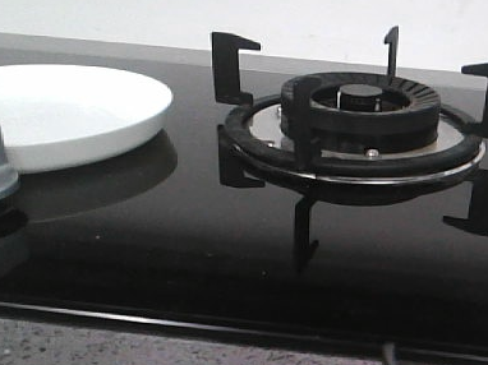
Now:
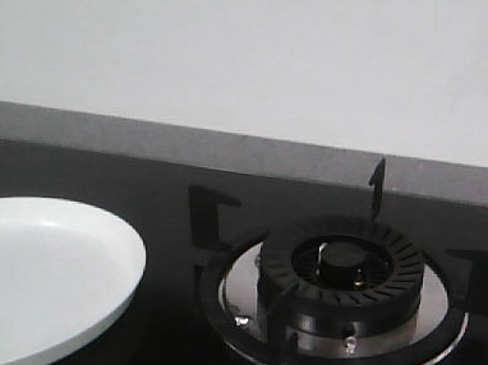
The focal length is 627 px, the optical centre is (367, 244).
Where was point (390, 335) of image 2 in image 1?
[410, 152]
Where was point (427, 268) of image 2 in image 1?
[443, 119]
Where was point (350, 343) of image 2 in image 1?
[372, 153]
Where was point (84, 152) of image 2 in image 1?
[108, 60]
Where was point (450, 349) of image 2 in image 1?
[468, 165]
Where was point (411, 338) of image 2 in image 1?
[431, 152]
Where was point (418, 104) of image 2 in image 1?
[427, 11]
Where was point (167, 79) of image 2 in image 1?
[185, 2]
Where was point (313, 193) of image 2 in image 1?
hidden
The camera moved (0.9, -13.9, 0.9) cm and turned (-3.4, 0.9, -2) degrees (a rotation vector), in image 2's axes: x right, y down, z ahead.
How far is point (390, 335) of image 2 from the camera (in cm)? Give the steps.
Match in image 1: (410, 152)
Lens distortion: small
Without the rotation = (410, 152) rotated by (3.4, -0.9, 2) degrees = (404, 115)
Parallax in y = 115 - 335 = -220 px
Pixels from centre = 115 - 244 = -129 px
Depth = (focal length * move down - pixels from centre * move ahead) / parallax = (627 * (-13.9) - (-129) * 0.9) / (-220) = (-8715.3 - (-116.1)) / (-220) = -8599.2 / (-220) = 39.1 cm
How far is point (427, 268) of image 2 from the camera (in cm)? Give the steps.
Match in image 1: (443, 119)
Lens distortion: small
Without the rotation = (443, 119) rotated by (3.4, -0.9, 2) degrees = (439, 83)
Parallax in y = 83 - 268 = -185 px
Pixels from centre = 83 - 244 = -161 px
Depth = (focal length * move down - pixels from centre * move ahead) / parallax = (627 * (-13.9) - (-161) * 0.9) / (-185) = (-8715.3 - (-144.9)) / (-185) = -8570.4 / (-185) = 46.3 cm
